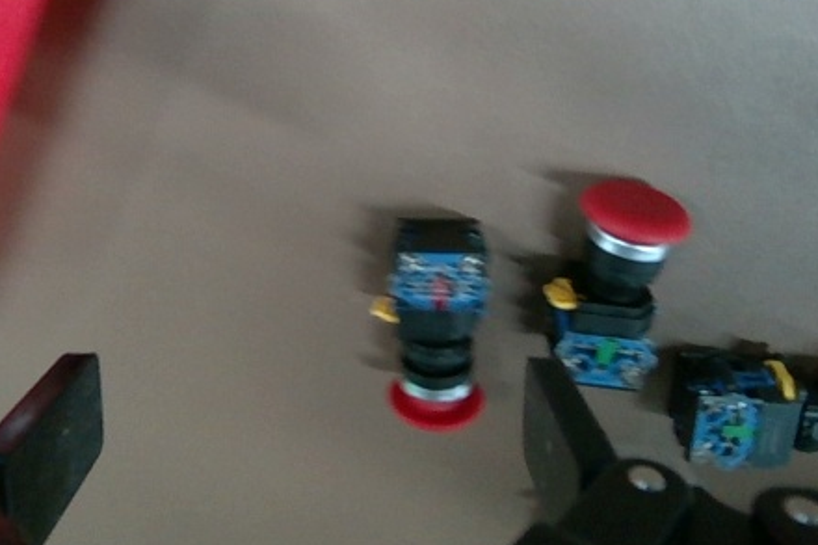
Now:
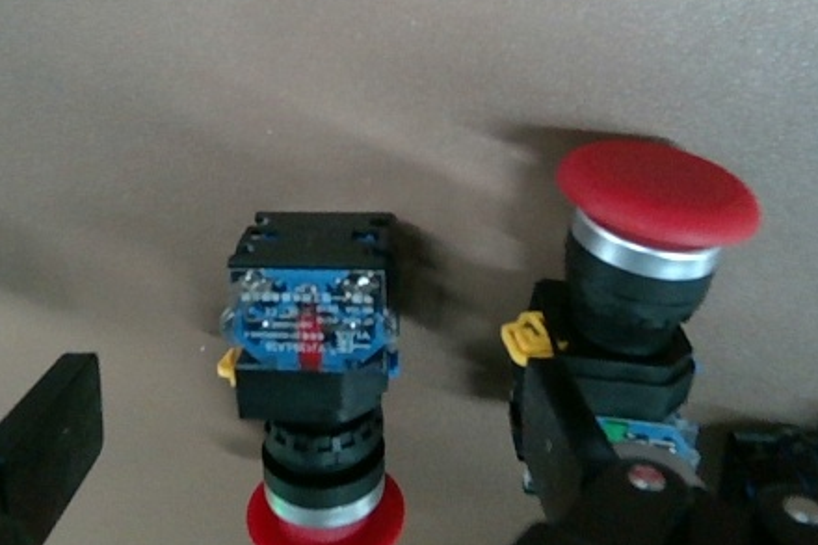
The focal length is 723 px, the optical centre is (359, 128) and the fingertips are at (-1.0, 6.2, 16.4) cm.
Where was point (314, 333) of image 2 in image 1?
[442, 289]
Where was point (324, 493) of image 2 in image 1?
[438, 381]
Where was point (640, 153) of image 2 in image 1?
[625, 190]
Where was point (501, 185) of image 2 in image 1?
[546, 204]
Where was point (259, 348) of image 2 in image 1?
[410, 297]
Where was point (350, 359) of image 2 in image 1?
[462, 304]
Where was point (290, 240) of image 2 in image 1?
[428, 237]
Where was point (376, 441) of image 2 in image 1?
[469, 352]
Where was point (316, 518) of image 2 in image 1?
[433, 395]
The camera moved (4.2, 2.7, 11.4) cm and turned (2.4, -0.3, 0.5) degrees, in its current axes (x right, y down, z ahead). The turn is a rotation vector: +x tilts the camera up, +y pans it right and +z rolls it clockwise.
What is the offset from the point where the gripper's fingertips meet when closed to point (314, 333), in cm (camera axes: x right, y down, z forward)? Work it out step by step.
Match in image 1: (442, 289)
Lens distortion: small
With the camera's turn undone = (442, 289) rotated by (-2.4, 0.3, -0.5) degrees = (448, 320)
Parallax in x = 448 - 314 = 134 px
Pixels from centre = 448 - 359 = 89 px
Depth = (focal length * move right - pixels from centre * move ahead) / parallax = (723 * 4.2 - 89 * 11.4) / 134 = (3036.6 - 1014.6) / 134 = 2022 / 134 = 15.1 cm
Right of the camera = (x - centre x) * depth / focal length = (314 - 359) * 15.1 / 723 = -0.9 cm
Down from the camera = (y - centre y) * depth / focal length = (333 - 128) * 15.1 / 723 = 4.3 cm
Offset = (right, down, depth) - fingertips = (-0.9, 4.3, 15.1) - (-1.0, 6.2, 16.4) = (0.1, -1.9, -1.3) cm
Between the fingers? no
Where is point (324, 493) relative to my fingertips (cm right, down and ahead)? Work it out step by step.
Match in image 1: (438, 381)
Lens distortion: small
With the camera's turn undone = (438, 381) rotated by (-2.4, 0.3, -0.5) degrees = (445, 415)
Parallax in x = 445 - 324 = 121 px
Pixels from centre = 445 - 359 = 86 px
Depth = (focal length * move right - pixels from centre * move ahead) / parallax = (723 * 4.2 - 86 * 11.4) / 121 = (3036.6 - 980.4) / 121 = 2056.2 / 121 = 17.0 cm
Right of the camera = (x - centre x) * depth / focal length = (324 - 359) * 17.0 / 723 = -0.8 cm
Down from the camera = (y - centre y) * depth / focal length = (493 - 128) * 17.0 / 723 = 8.6 cm
Offset = (right, down, depth) - fingertips = (-0.8, 8.6, 17.0) - (-1.0, 6.2, 16.4) = (0.2, 2.4, 0.6) cm
Between the fingers? no
